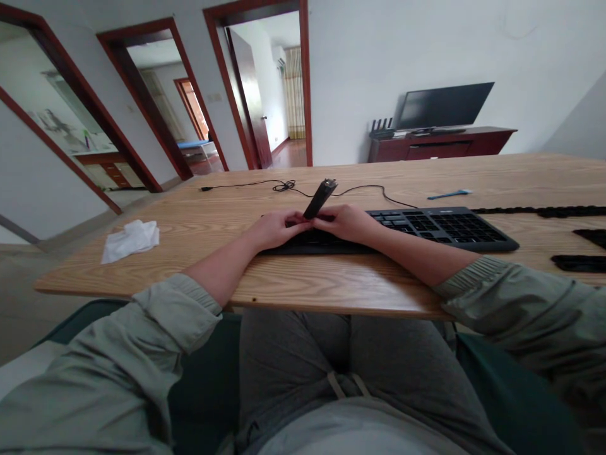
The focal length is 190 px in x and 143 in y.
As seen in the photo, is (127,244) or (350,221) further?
(127,244)

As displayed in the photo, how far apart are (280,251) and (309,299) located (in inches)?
4.65

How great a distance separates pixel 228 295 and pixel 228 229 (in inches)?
8.44

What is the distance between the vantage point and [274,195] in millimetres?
574

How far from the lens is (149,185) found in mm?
2395

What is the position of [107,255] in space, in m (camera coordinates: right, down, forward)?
(-0.405, 0.077, 0.364)

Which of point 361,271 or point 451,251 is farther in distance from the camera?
point 361,271

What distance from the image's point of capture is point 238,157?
244.4cm

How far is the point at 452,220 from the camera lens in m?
0.396

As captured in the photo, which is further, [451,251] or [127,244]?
[127,244]

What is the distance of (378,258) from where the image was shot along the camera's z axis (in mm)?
330

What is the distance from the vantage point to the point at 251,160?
256.9 centimetres

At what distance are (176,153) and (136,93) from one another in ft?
2.735

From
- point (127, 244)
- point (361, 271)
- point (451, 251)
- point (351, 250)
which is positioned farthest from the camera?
point (127, 244)

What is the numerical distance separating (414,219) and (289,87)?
630.8 centimetres

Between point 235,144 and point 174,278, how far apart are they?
8.681 feet

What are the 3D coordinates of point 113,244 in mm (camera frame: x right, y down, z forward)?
(-419, 51, 388)

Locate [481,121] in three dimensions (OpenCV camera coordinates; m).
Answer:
(1.644, -1.304, 1.974)

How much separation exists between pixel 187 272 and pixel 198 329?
0.085 metres

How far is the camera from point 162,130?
2.447 meters

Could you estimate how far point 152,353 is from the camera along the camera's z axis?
0.572 ft

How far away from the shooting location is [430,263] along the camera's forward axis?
0.848 feet

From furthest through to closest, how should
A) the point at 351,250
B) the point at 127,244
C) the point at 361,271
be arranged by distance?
the point at 127,244
the point at 351,250
the point at 361,271
